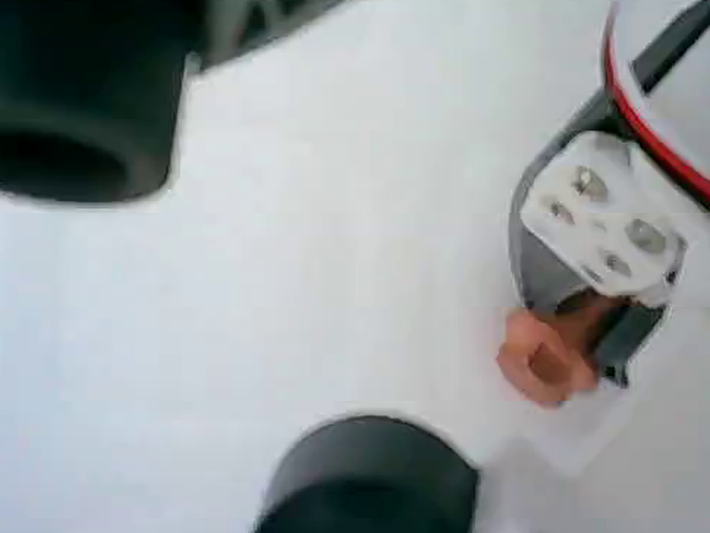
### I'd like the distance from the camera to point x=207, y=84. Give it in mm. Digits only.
274

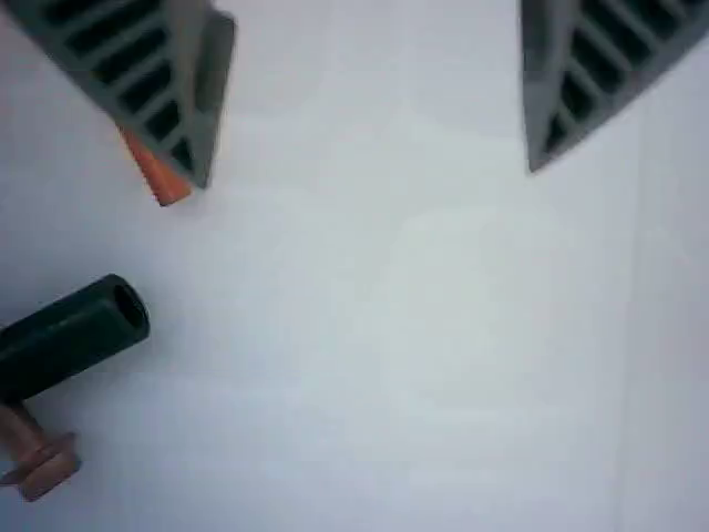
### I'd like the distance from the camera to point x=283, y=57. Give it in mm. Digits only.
294

